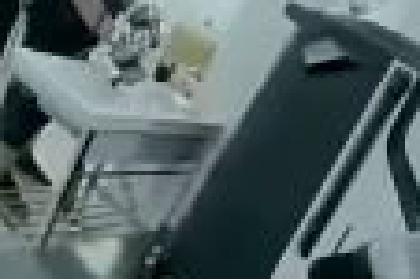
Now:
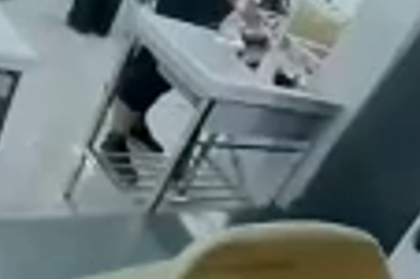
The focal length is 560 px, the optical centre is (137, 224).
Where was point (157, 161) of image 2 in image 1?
[46, 195]
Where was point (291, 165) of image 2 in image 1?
[179, 187]
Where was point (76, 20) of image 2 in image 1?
out of view
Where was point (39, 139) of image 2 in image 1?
out of view
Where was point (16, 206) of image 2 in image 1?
out of view
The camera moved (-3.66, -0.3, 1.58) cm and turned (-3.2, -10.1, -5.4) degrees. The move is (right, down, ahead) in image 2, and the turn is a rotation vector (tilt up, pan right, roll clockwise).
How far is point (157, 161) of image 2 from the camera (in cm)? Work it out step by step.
In image 1: (46, 195)
Lens distortion: small
With the camera's turn undone = (46, 195) rotated by (3.2, 10.1, 5.4) degrees = (150, 160)
Parallax in x = 150 - 157 = -7 px, too small to triangulate
Depth ≈ 248.4 cm
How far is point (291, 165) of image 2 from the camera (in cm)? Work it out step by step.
In image 1: (179, 187)
Lens distortion: small
With the camera's turn undone = (179, 187) rotated by (3.2, 10.1, 5.4) degrees = (286, 163)
Parallax in x = 286 - 291 = -5 px, too small to triangulate
Depth ≈ 213.9 cm
